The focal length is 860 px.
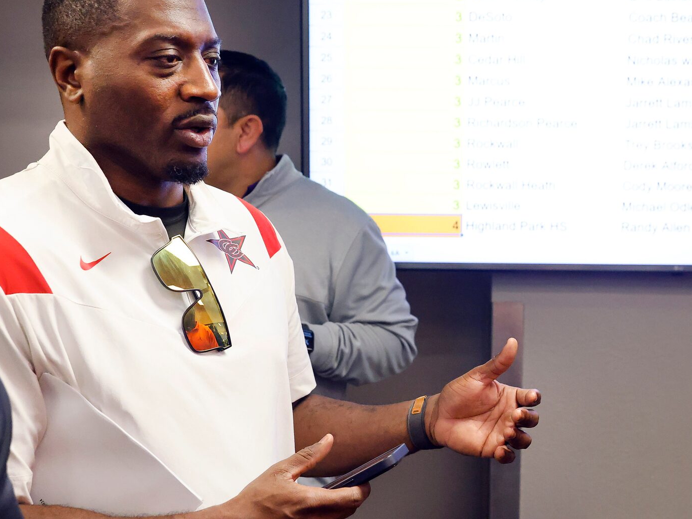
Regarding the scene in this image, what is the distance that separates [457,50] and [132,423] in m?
1.43

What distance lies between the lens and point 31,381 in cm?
110

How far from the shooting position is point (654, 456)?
87.4 inches

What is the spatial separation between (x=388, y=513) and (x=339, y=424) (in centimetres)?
126

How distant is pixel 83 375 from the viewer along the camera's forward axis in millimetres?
1121

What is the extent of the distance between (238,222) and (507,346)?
1.59ft

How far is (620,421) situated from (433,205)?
76 centimetres

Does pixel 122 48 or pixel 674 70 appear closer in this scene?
pixel 122 48

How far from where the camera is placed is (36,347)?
1103 mm

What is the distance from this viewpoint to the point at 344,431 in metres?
1.47

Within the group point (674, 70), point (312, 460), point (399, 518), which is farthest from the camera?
point (399, 518)

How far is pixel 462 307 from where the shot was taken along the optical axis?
8.27 ft

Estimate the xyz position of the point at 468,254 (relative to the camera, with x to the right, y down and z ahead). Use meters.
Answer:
(0.33, -0.01, 2.26)

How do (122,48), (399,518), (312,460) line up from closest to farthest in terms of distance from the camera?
(312,460) → (122,48) → (399,518)

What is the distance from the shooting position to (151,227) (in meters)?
1.22

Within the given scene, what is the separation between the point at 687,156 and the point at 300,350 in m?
1.24

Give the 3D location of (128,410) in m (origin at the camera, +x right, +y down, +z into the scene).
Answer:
(-0.28, 0.19, 1.13)

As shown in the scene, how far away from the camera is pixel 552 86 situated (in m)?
2.19

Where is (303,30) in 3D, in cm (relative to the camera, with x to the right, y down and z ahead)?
(-11, -59, 224)

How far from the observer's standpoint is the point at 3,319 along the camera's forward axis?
3.59ft

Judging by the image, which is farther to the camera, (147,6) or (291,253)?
(291,253)

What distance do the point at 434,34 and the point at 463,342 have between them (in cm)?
90

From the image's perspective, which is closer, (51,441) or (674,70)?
(51,441)
